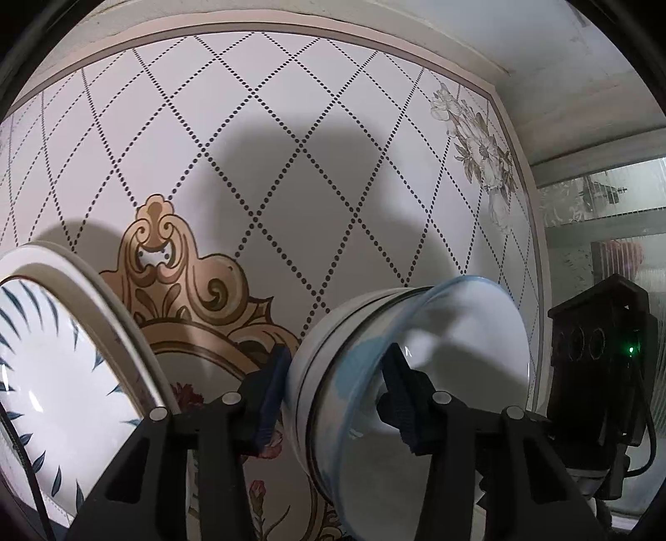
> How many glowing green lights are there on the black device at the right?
There is one glowing green light.
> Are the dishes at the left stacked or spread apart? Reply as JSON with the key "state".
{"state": "stacked"}
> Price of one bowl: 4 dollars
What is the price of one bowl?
One bowl costs 4 dollars.
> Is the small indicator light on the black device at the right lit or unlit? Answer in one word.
Lit
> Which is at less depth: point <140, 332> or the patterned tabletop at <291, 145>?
point <140, 332>
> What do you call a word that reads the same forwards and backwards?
A palindrome
